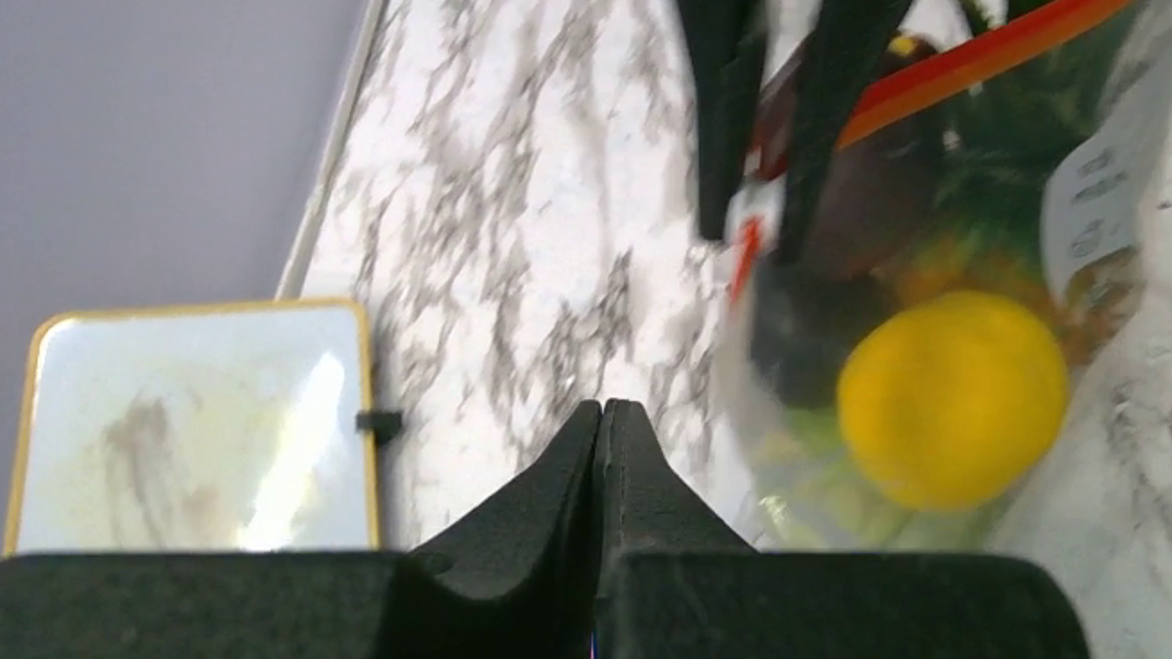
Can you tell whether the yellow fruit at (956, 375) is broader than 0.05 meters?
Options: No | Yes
Yes
